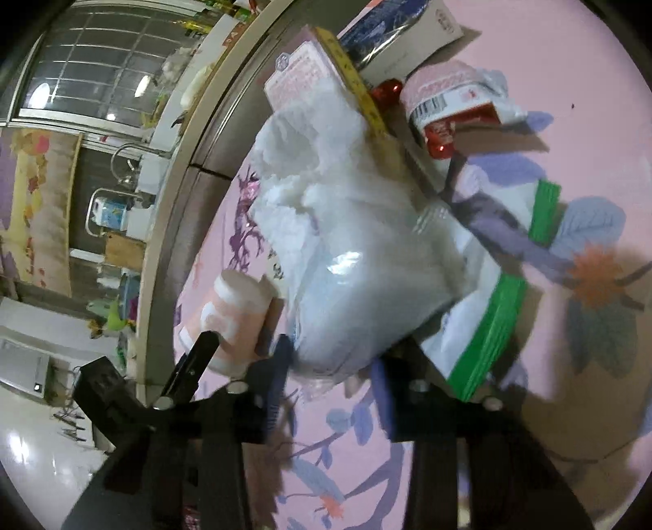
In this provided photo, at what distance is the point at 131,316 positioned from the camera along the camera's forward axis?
0.980 metres

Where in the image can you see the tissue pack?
[367,285]

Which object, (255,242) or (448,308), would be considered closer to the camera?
(448,308)

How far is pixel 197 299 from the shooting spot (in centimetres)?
48.8

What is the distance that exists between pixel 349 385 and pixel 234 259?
242mm

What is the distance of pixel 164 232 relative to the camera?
57.9cm

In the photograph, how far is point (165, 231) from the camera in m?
0.579

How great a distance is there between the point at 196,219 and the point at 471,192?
66.8 centimetres

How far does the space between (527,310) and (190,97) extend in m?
0.990

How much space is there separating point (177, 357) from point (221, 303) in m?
0.579

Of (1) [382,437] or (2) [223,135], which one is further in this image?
(2) [223,135]

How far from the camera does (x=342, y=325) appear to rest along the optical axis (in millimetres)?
87

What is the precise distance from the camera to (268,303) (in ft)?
0.721

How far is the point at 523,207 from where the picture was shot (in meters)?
0.082

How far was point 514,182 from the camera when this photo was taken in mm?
85

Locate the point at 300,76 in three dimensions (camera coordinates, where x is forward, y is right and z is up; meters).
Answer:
(0.107, -0.015, 0.113)

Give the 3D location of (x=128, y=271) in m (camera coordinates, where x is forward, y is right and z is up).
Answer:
(1.069, -1.100, 0.031)

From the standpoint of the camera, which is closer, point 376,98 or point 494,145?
point 494,145
